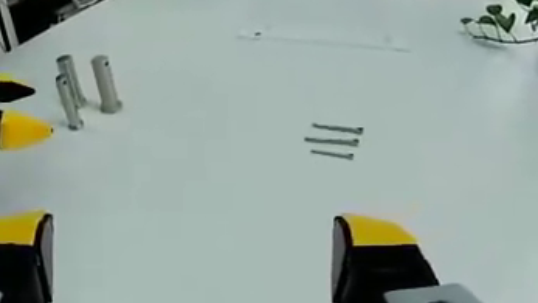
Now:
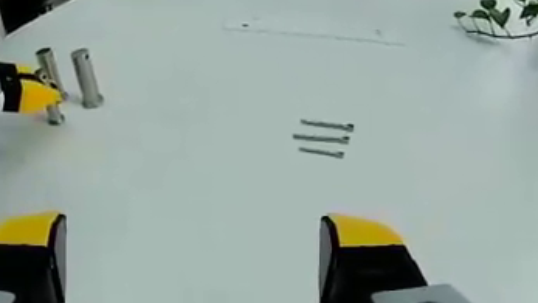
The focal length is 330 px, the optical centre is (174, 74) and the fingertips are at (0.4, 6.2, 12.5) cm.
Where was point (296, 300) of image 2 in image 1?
[309, 300]
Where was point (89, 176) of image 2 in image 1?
[107, 179]
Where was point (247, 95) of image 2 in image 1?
[260, 101]
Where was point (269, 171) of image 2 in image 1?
[281, 174]
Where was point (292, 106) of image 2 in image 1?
[303, 111]
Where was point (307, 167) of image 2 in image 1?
[318, 169]
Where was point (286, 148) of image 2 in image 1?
[297, 152]
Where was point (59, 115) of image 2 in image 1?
[78, 121]
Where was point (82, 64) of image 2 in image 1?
[102, 71]
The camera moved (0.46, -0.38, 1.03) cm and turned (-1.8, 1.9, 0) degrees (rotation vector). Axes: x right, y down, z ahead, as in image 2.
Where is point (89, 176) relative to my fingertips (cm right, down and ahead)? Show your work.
Same point in image 1: (107, 179)
Lens distortion: small
With the camera's turn undone = (107, 179) rotated by (1.8, -1.9, 0) degrees = (96, 168)
Shift in y = 168 - 176 = -8 px, too small to triangulate
Depth by eye ~ 26.3 cm
Right of the camera ~ -7.3 cm
Down from the camera ~ 8.6 cm
From the fingertips = (right, down, depth) - fingertips = (-7.3, 8.6, 26.3) - (0.4, 6.2, 12.5) = (-7.7, 2.4, 13.8) cm
If I closed now, would that point be between the fingertips? no
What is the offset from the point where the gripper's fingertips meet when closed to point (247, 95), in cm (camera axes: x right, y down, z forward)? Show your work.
Same point in image 1: (260, 101)
Lens distortion: small
With the camera's turn undone = (260, 101) rotated by (1.8, -1.9, 0) degrees = (248, 90)
Shift in y = 90 - 95 = -5 px, too small to triangulate
Depth by eye ~ 34.5 cm
Right of the camera = (x - centre x) * depth / focal length = (247 - 174) * 34.5 / 330 = 7.6 cm
Down from the camera = (y - centre y) * depth / focal length = (95 - 74) * 34.5 / 330 = 2.2 cm
From the fingertips = (right, down, depth) - fingertips = (7.6, 2.2, 34.5) - (0.4, 6.2, 12.5) = (7.2, -4.0, 22.0) cm
If I closed now, would that point be between the fingertips? no
